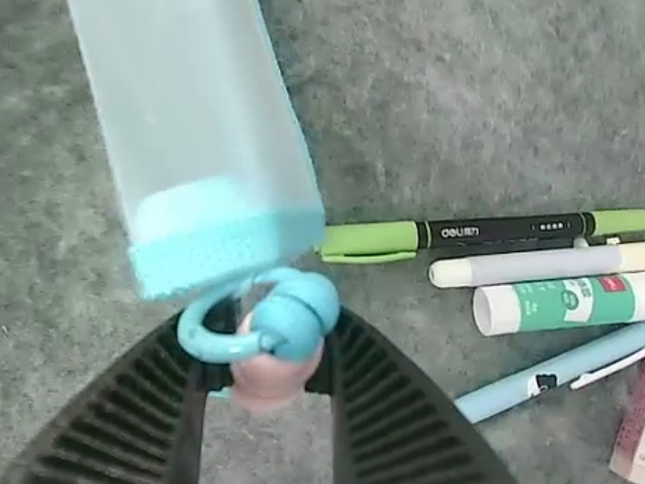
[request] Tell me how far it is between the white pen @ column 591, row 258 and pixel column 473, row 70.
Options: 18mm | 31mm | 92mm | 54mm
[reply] 92mm
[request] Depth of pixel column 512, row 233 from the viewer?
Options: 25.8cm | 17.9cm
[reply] 25.8cm
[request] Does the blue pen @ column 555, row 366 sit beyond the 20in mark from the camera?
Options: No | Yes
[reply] No
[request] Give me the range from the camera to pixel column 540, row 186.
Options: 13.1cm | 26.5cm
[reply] 26.5cm
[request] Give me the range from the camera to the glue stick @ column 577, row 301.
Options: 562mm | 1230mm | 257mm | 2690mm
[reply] 257mm
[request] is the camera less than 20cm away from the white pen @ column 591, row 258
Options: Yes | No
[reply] No
